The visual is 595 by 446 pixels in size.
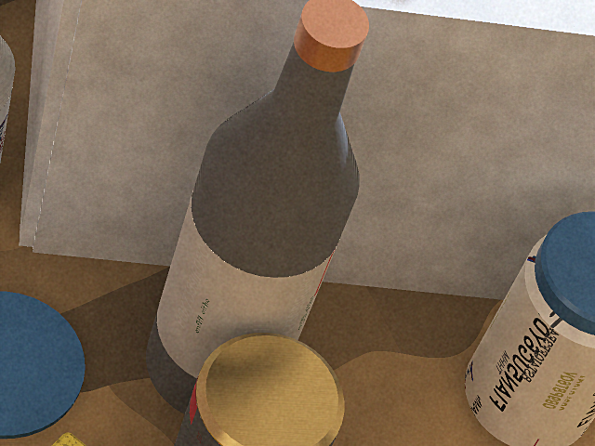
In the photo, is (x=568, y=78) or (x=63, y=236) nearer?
(x=568, y=78)

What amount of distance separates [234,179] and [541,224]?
24.0cm

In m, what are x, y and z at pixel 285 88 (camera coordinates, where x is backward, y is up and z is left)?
(-0.943, 0.060, 0.005)

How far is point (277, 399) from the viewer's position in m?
1.027

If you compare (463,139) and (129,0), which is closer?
(129,0)

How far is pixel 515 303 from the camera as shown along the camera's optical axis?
3.601 ft

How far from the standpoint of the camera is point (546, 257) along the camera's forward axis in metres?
1.070

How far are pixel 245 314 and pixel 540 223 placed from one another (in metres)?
0.199

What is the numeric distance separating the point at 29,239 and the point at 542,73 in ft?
1.012

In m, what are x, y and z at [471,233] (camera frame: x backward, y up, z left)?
(-1.164, -0.006, -0.096)

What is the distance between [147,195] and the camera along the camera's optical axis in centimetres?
112.9

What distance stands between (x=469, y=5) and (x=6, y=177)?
0.318 metres

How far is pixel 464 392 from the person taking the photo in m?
1.182

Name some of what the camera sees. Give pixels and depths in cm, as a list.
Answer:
- bottle [264,207]: 98.0 cm

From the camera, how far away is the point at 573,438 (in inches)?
45.75

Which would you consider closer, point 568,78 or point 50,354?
point 568,78

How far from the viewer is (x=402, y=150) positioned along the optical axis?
1097 mm

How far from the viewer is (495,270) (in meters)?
1.196
